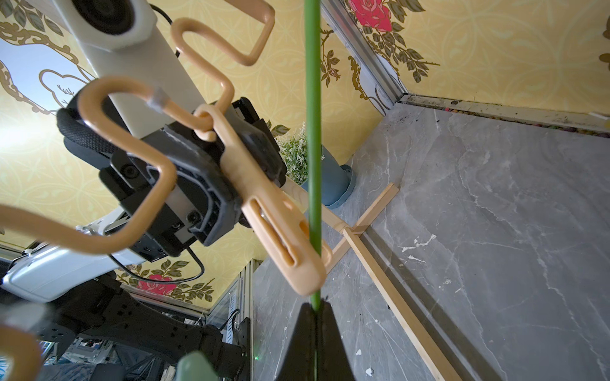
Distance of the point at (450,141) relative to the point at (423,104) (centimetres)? Looks like 17.7 cm.
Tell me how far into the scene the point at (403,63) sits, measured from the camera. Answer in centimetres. About 54.3 cm.
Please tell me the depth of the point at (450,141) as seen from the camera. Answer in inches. It's about 16.8 in away.
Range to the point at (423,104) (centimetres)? Estimated at 55.9 cm.
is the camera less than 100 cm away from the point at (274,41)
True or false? true
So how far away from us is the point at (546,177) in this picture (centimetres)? The camera is 28.7 cm from the point at (546,177).
